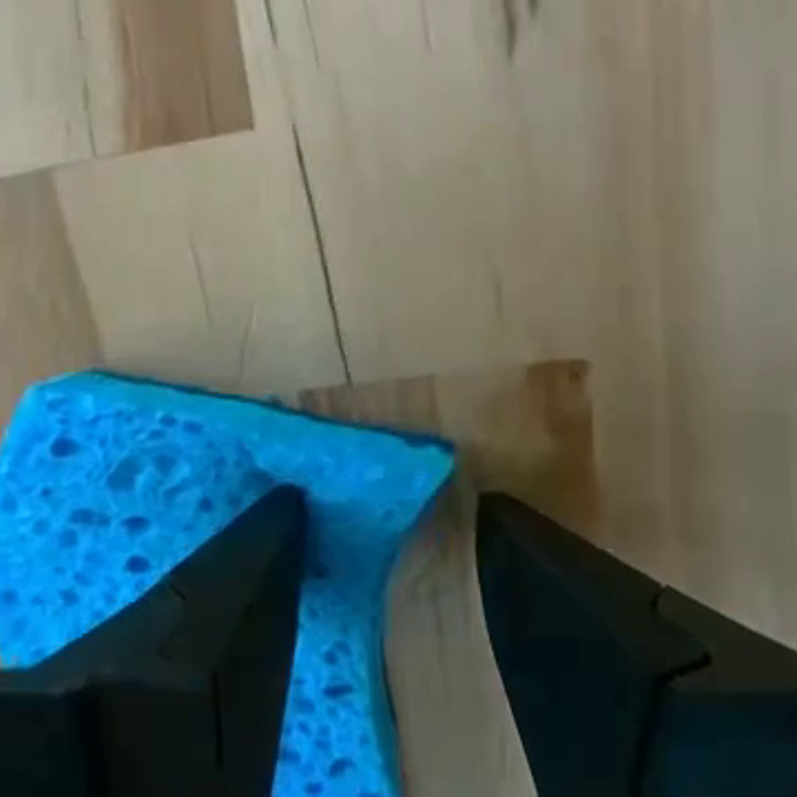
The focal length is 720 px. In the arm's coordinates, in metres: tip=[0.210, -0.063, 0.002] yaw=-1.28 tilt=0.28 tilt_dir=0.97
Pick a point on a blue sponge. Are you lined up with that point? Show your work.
Blue sponge: at (136, 461)
Going straight down, the gripper lands at: (400, 530)
Offset right in the image: about -0.036 m
Offset up in the image: about 0.012 m
Image right, in the arm's axes = (cos(yaw), sin(yaw)) = (cos(-1.28), sin(-1.28)) = (0.287, -0.958)
Image up, in the arm's axes = (-sin(yaw), cos(yaw)) = (0.958, 0.287)
Move = offset right * image right + offset up * image up = -0.036 * (0.287, -0.958) + 0.012 * (0.958, 0.287) = (0.001, 0.038) m
Goal = tip + move = (0.210, -0.063) + (0.001, 0.038) = (0.211, -0.025) m
Distance to move = sqrt(0.001^2 + 0.038^2) = 0.038 m
Lined up (within 0.02 m)? 0.038 >= 0.02, so no
